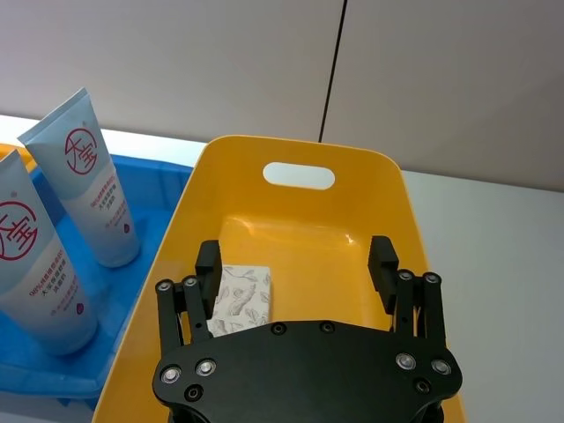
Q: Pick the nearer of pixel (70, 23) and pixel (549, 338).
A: pixel (549, 338)
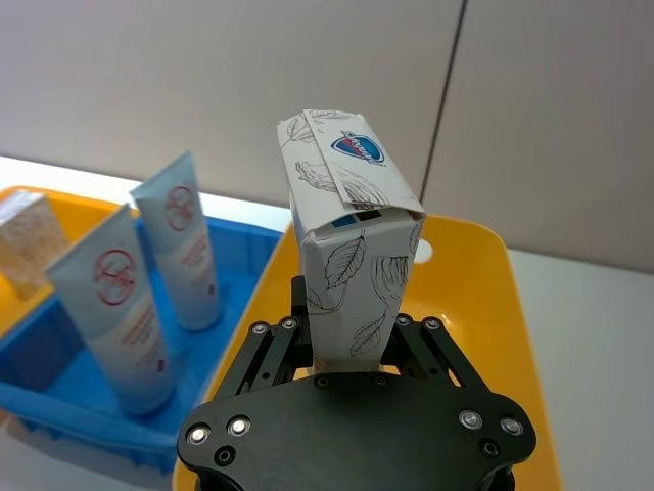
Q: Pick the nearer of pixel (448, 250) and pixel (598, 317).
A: pixel (448, 250)
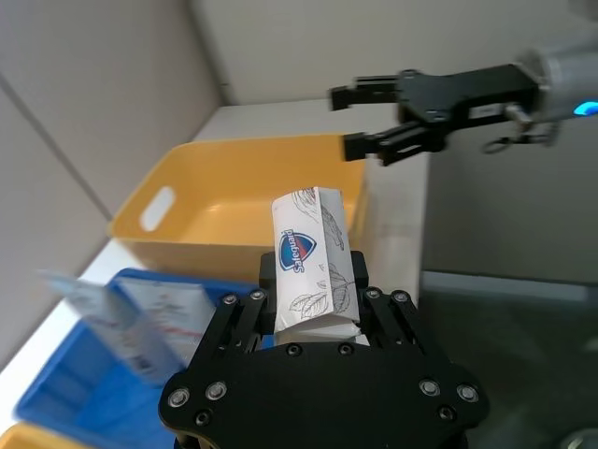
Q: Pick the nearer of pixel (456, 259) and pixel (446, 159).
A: pixel (446, 159)
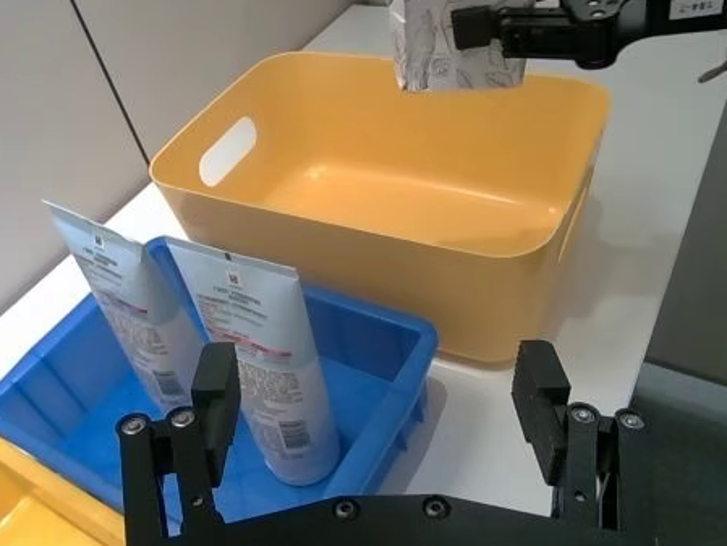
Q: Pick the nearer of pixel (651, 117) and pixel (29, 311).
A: pixel (29, 311)
